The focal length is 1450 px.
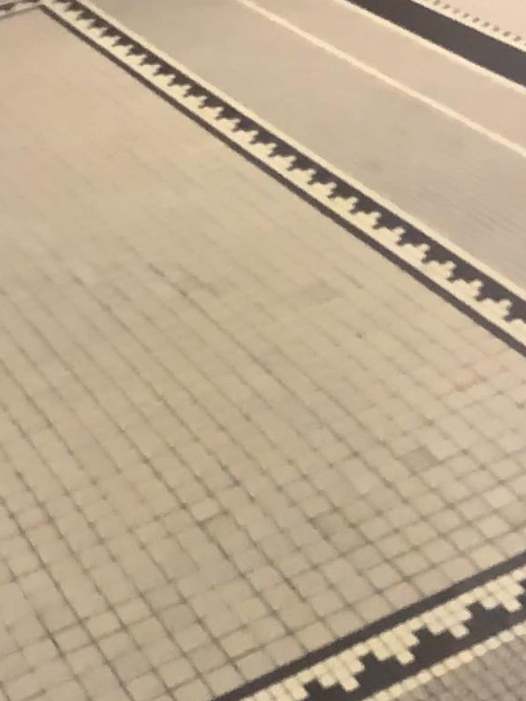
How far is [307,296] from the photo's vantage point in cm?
251

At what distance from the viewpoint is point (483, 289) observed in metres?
2.46

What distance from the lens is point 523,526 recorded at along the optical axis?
6.43 ft

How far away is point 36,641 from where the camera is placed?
1.86m

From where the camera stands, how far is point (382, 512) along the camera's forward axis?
2015 mm

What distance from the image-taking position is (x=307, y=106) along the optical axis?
3.15m

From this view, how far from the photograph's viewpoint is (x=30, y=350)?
2455 millimetres

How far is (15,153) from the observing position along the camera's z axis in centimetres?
311
